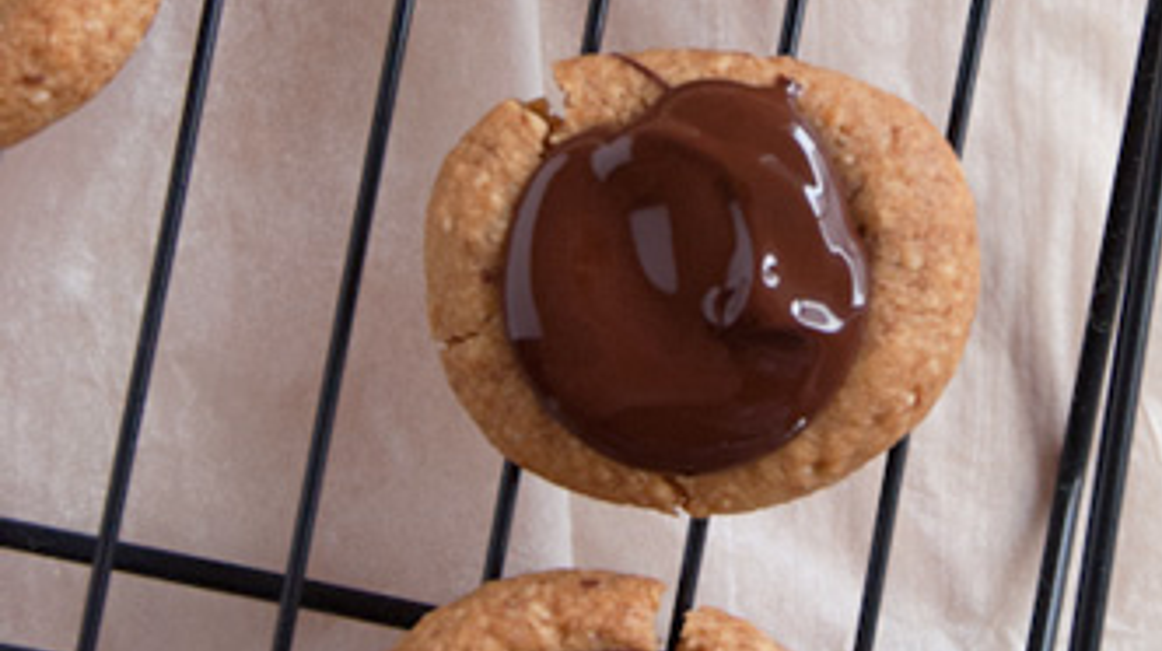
Q: Could you estimate how far the point at (880, 201) is from the camera?
A: approx. 27.8 centimeters
Q: Could you tell me how far apart the point at (222, 635) and the chocolate ganache topping at pixel (687, 278) really are?
A: approx. 6.1 centimeters
Q: How much distance separates the camera from the chocolate ganache topping at pixel (687, 278)?
A: approx. 27.1 centimeters
Q: What's the camera's distance to the point at (89, 19)?
A: approx. 27.7 centimeters
Q: Compute the depth of the point at (89, 281) in camera coordinates.
A: approx. 30.2 centimeters
Q: Calculate the distance from the point at (89, 19) to the point at (880, 201).
A: approx. 6.2 centimeters
